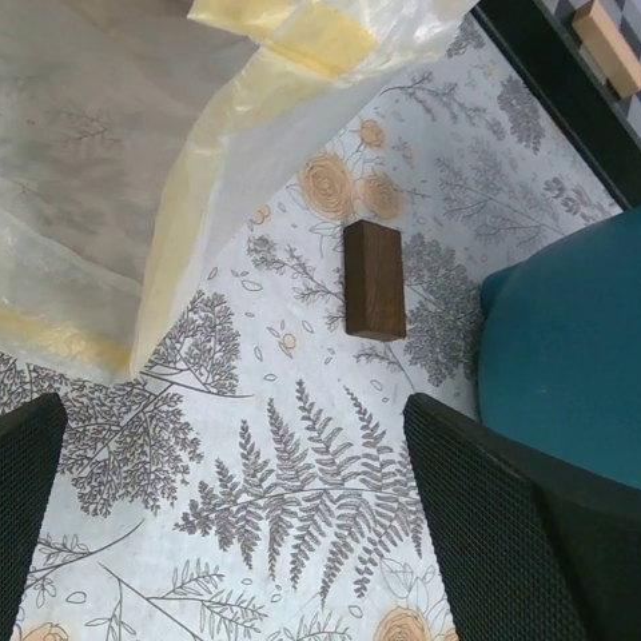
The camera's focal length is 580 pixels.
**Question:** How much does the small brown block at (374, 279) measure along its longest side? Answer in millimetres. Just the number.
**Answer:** 62

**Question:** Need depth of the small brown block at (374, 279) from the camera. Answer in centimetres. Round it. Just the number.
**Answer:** 30

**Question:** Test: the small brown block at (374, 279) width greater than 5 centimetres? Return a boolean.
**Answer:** False

